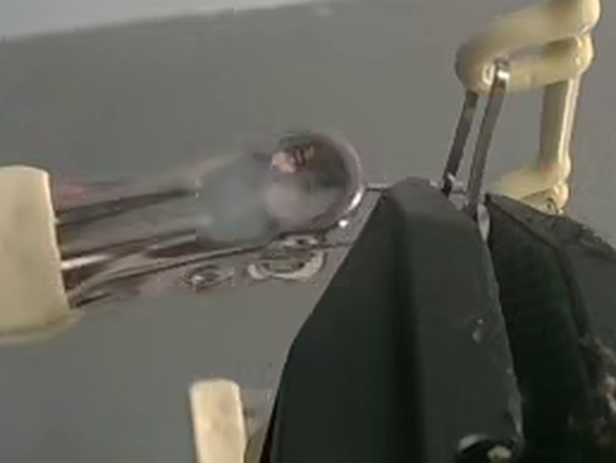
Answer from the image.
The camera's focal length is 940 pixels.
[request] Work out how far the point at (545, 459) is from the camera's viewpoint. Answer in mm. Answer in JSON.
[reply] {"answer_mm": 69}
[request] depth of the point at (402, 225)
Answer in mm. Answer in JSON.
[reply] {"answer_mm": 82}
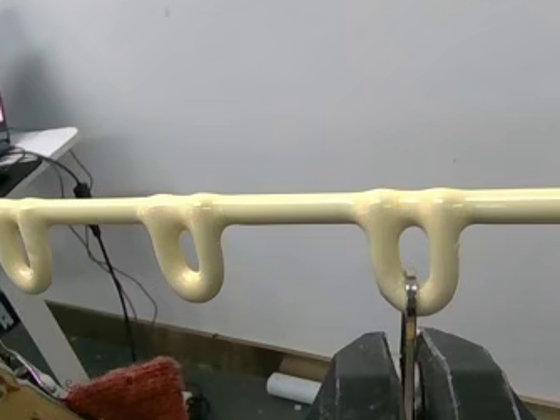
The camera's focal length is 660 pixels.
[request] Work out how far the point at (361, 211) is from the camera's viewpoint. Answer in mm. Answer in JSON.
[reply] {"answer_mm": 110}
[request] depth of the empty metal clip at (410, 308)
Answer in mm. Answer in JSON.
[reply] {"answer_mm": 106}
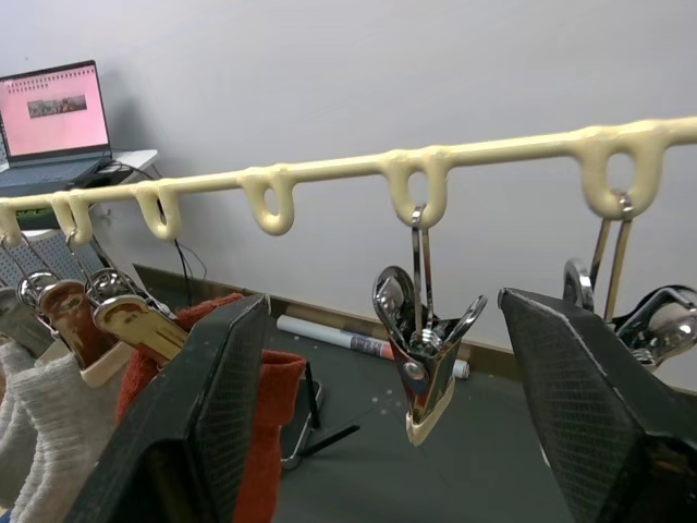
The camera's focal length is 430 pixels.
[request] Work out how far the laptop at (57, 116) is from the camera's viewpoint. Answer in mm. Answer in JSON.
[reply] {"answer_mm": 1051}
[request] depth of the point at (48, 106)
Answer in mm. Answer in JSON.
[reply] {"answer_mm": 1051}
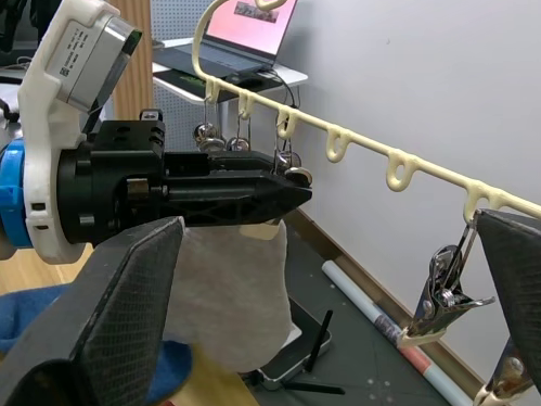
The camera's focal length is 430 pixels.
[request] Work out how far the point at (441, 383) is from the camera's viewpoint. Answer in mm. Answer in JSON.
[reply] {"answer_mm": 1026}
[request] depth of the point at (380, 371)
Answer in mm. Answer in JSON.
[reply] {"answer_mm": 1060}
